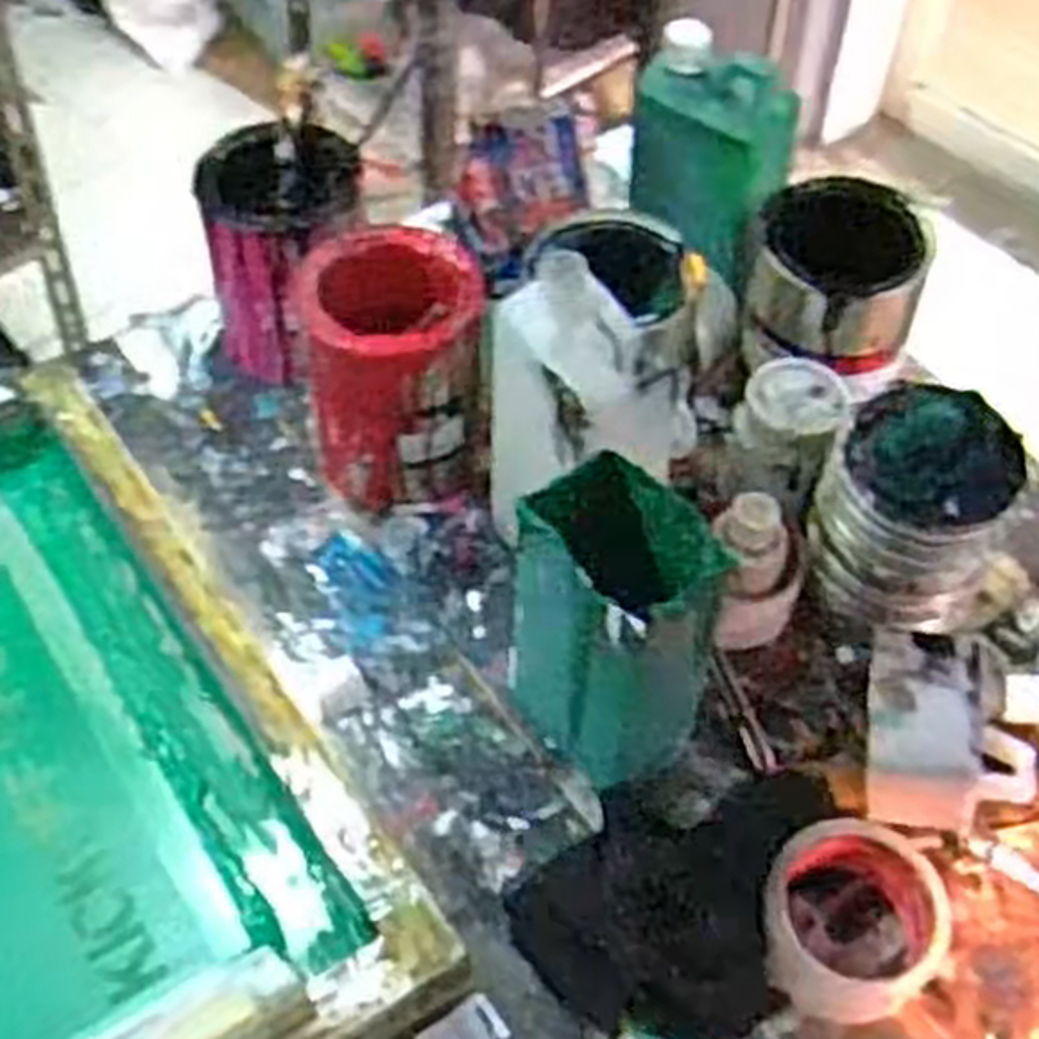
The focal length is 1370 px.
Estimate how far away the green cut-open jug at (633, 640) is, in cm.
71.6
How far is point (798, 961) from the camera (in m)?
0.685
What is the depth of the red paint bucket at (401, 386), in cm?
85.5
